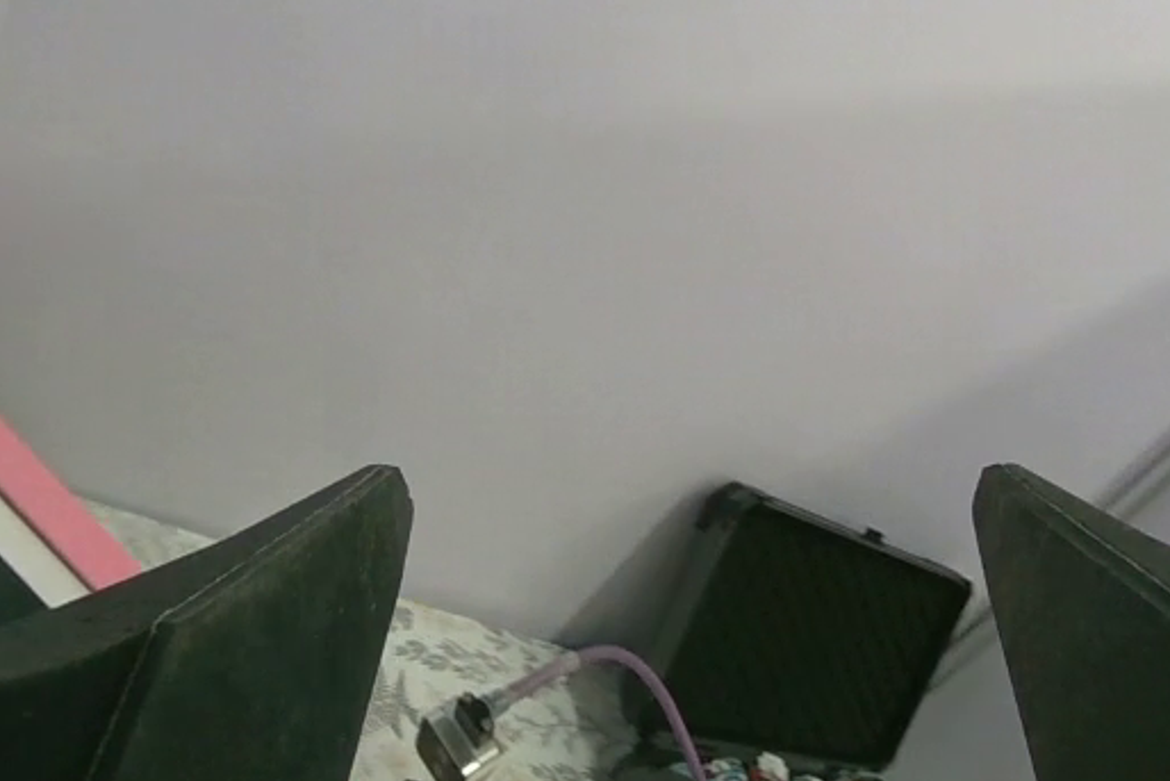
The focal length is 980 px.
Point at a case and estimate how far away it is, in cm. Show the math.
Location: (809, 620)
Endpoints: (776, 751), (858, 531)
Apparent size = sqrt((858 - 776)^2 + (751 - 531)^2) = 235 px
Physical size: about 20.7 cm
Distance = focal length * physical size / apparent size = 980 * 20.7 / 235 = 86.3 cm
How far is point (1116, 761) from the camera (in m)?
0.099
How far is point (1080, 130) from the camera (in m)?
0.719
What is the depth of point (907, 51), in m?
0.639
